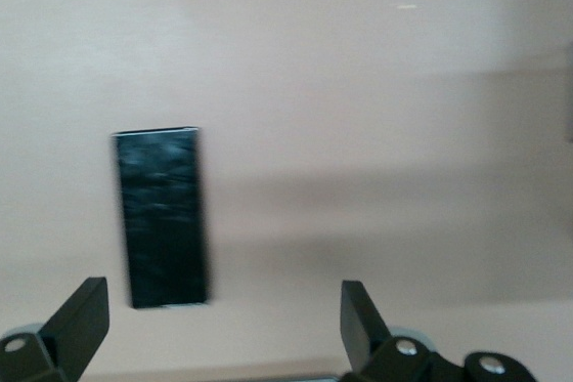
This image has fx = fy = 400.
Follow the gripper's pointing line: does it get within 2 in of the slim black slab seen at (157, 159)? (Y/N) N
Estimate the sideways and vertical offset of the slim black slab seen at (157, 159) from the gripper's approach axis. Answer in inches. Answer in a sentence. Move the gripper 2.9 in left and 1.0 in up.
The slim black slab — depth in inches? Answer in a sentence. It's roughly 13.7 in from the lens.
